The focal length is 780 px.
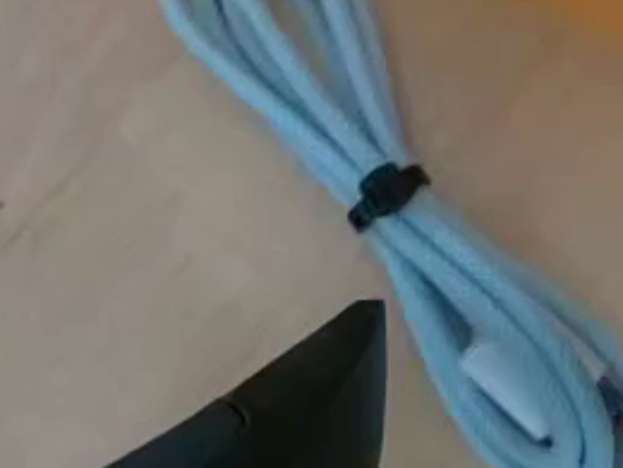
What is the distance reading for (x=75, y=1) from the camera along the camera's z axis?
0.142 m

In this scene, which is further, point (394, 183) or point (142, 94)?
point (142, 94)

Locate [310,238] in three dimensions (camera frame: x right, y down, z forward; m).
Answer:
(0.000, 0.001, 0.133)

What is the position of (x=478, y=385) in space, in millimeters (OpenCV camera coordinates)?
(26, 23, 118)

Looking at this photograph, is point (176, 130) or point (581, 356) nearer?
point (581, 356)

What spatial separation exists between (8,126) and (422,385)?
3.32 inches

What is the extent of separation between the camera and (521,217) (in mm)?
127

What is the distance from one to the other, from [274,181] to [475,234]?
0.036 m

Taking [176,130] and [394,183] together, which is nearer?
[394,183]

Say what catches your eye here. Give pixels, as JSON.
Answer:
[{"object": "pale blue cord", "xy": [444, 262]}]

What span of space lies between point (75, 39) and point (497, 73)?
7.4cm

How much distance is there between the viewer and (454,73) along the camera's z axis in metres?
0.130

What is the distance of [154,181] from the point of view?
13.8cm

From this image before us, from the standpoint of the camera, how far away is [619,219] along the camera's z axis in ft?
0.409

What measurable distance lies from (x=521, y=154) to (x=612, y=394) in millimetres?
42

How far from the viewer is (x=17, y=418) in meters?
0.141

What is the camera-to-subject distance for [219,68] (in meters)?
0.130

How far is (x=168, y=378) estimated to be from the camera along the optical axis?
13.6 centimetres
